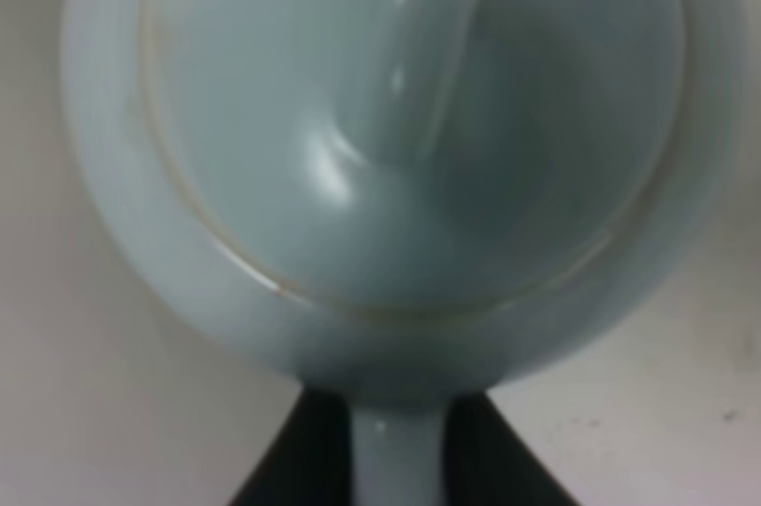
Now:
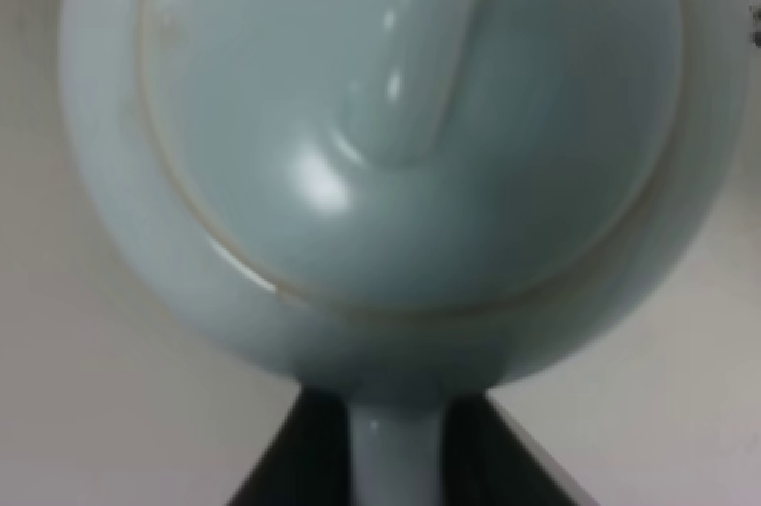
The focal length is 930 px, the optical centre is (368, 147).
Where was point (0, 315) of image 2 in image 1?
out of view
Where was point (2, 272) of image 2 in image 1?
out of view
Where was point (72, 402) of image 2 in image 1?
out of view
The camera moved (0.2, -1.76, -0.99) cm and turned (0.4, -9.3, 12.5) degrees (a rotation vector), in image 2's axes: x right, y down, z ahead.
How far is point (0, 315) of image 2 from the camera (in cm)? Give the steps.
In image 1: out of view, so can't triangulate
Depth ~ 32.6 cm
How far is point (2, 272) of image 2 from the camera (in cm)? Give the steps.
In image 1: out of view, so can't triangulate
Depth ~ 33.4 cm
